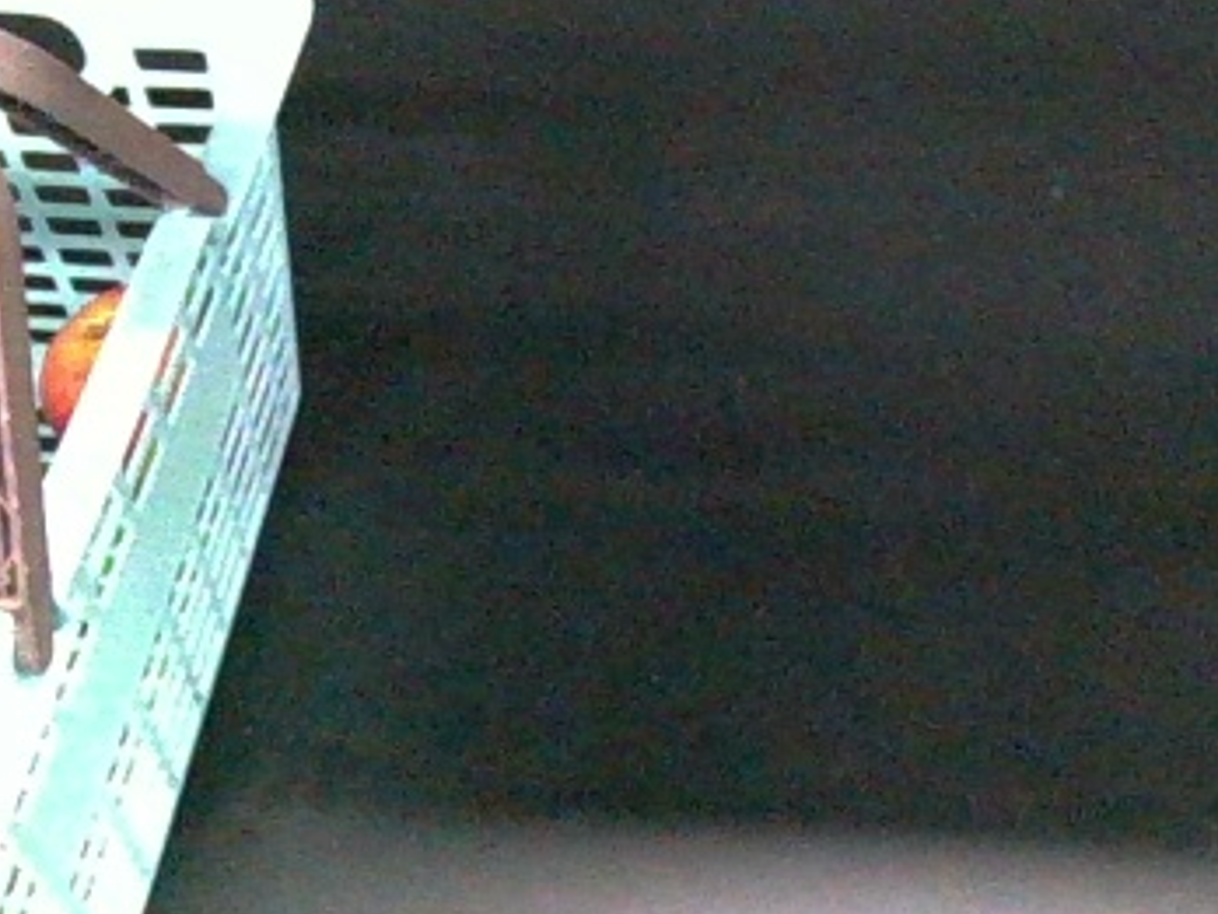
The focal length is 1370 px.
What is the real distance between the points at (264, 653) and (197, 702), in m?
0.029
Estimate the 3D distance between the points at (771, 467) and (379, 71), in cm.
25.1
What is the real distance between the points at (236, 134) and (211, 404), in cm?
9.4
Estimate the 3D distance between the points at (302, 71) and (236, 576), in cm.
19.6
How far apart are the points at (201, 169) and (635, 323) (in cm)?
23.3
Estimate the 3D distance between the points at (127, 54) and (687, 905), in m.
0.374
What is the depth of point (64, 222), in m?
0.548
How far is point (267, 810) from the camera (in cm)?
48.7
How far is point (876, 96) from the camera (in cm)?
74.2
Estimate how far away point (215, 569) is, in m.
0.491
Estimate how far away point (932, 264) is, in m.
0.770
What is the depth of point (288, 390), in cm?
56.7
